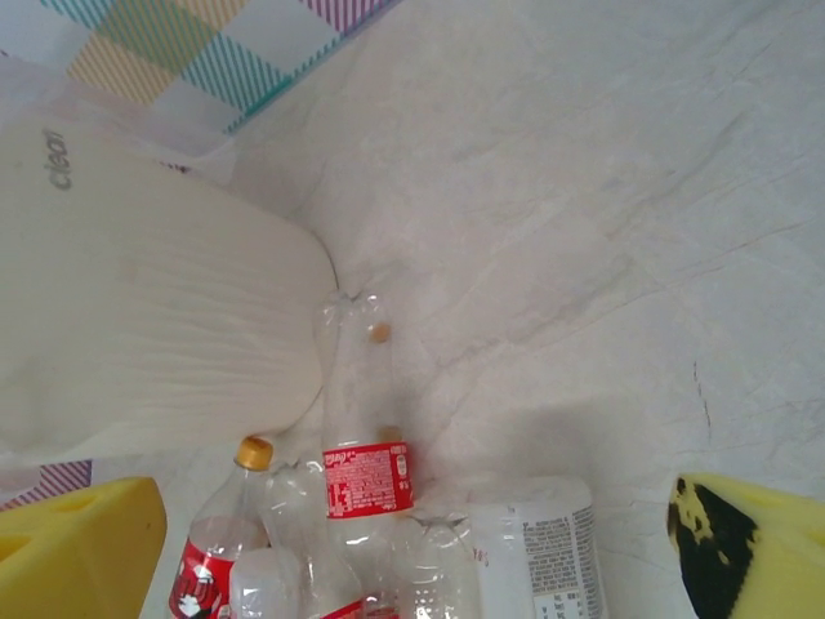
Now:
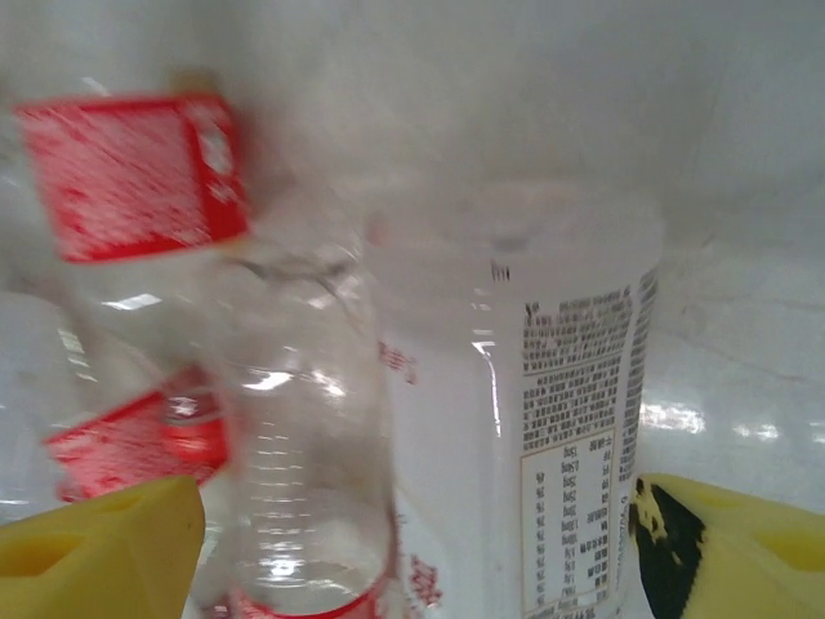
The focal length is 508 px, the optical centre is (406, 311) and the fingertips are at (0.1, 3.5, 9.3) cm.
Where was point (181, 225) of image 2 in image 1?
[386, 501]
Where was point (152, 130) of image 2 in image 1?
[377, 457]
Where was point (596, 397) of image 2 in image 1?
[564, 569]
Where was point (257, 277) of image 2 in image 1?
[419, 524]
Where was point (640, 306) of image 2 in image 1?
[574, 526]
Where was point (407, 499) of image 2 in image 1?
out of view
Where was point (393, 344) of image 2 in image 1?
[479, 547]
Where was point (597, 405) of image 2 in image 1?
[566, 574]
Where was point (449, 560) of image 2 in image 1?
out of view
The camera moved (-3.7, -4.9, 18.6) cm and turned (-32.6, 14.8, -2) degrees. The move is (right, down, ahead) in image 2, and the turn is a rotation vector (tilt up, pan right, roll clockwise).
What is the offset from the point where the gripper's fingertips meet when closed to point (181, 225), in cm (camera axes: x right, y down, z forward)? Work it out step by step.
Same point in image 1: (386, 501)
Lens distortion: small
Without the rotation = (386, 501) rotated by (32.6, -14.8, 2) degrees = (249, 199)
Disparity in x = 249 - 181 = 68 px
Pixels from centre = 249 - 406 = -157 px
Depth = (focal length * move right - pixels from centre * move ahead) / disparity = (508 * (-3.7) - (-157) * 18.6) / 68 = (-1879.6 - (-2920.2)) / 68 = 1040.6 / 68 = 15.3 cm
Right of the camera = (x - centre x) * depth / focal length = (181 - 406) * 15.3 / 508 = -6.8 cm
Down from the camera = (y - centre y) * depth / focal length = (225 - 311) * 15.3 / 508 = -2.6 cm
From the fingertips = (right, down, depth) - fingertips = (-6.8, -2.6, 15.3) - (0.1, 3.5, 9.3) = (-6.9, -6.1, 6.0) cm
Between the fingers? no
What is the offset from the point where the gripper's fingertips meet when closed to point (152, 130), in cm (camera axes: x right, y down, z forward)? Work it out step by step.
Same point in image 1: (377, 457)
Lens distortion: small
Without the rotation = (377, 457) rotated by (32.6, -14.8, 2) degrees = (236, 154)
Disparity in x = 236 - 152 = 84 px
Pixels from centre = 236 - 406 = -170 px
Depth = (focal length * move right - pixels from centre * move ahead) / disparity = (508 * (-3.7) - (-170) * 18.6) / 84 = (-1879.6 - (-3162)) / 84 = 1282.4 / 84 = 15.3 cm
Right of the camera = (x - centre x) * depth / focal length = (152 - 406) * 15.3 / 508 = -7.7 cm
Down from the camera = (y - centre y) * depth / focal length = (130 - 311) * 15.3 / 508 = -5.5 cm
From the fingertips = (right, down, depth) - fingertips = (-7.7, -5.5, 15.3) - (0.1, 3.5, 9.3) = (-7.8, -9.0, 6.0) cm
Between the fingers? no
